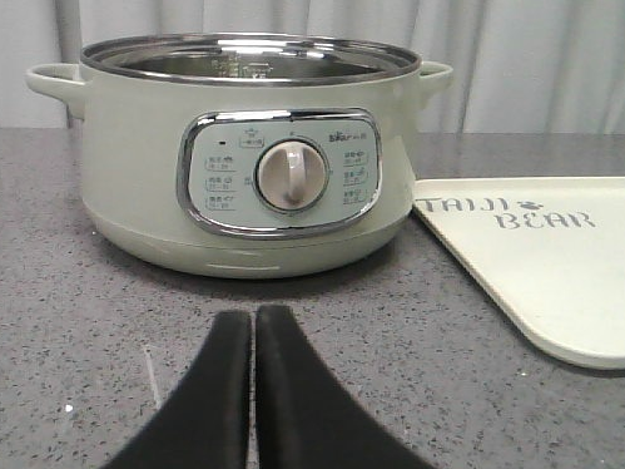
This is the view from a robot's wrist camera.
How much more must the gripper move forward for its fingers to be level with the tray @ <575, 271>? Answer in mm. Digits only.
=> 262
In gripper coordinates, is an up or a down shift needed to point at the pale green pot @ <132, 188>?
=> down
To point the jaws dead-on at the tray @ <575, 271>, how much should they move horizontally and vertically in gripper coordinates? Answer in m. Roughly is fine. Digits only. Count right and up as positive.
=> 0.22, -0.13
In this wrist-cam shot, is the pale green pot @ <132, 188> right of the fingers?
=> No
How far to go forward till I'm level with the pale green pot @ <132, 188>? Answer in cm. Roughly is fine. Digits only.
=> 25
